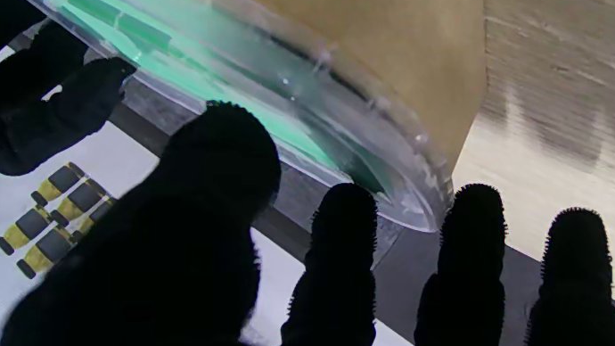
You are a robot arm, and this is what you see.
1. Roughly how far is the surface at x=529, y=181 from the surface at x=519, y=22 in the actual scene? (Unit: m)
Approx. 0.097 meters.
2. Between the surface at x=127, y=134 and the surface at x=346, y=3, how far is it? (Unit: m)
Approx. 0.518 meters.
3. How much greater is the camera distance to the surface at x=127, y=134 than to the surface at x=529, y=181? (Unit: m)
Approx. 0.383 meters.
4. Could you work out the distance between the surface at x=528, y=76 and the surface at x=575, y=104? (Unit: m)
Approx. 0.015 meters.
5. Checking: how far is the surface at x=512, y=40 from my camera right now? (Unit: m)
Approx. 0.115 meters.
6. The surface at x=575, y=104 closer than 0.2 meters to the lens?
Yes.
